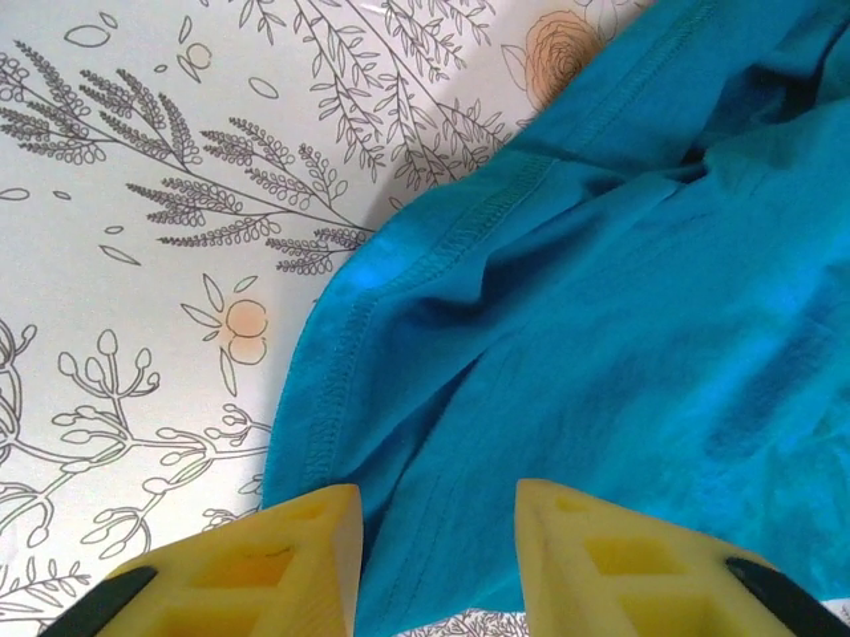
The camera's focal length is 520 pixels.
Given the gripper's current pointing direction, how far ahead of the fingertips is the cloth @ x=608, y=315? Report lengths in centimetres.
10.2 cm.

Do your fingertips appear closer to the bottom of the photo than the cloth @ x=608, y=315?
Yes.

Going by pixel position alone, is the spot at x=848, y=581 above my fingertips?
No.

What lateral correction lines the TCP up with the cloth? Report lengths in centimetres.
Right: 6.3 cm.

